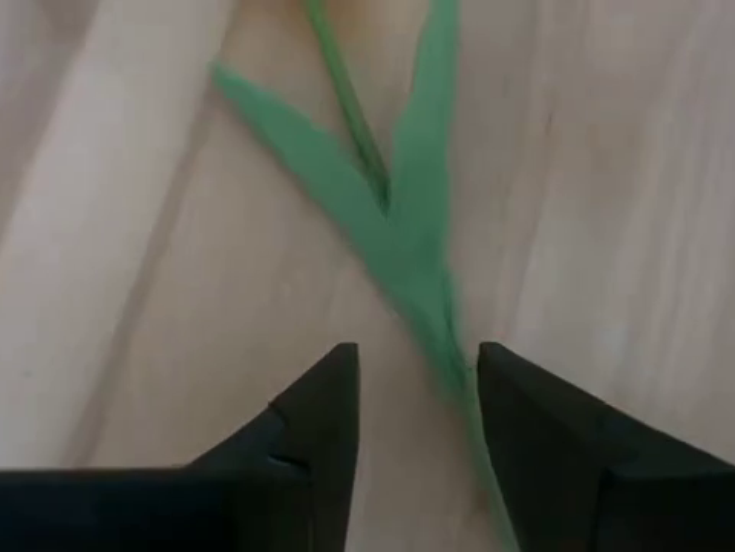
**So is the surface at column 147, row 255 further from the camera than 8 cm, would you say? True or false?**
true

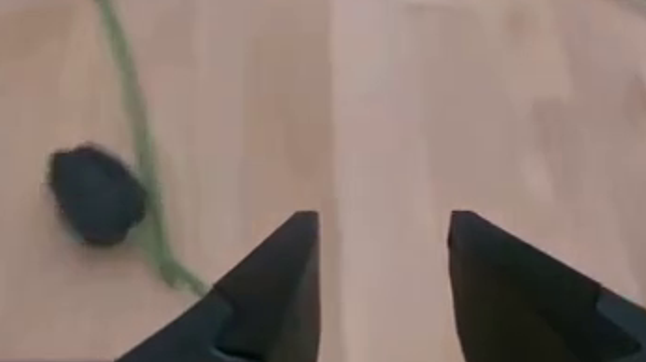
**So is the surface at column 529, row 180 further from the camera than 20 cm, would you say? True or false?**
true

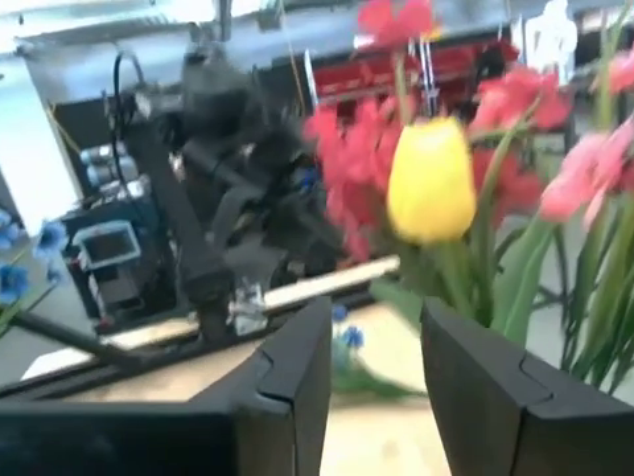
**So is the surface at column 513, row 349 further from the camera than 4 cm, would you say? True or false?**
true

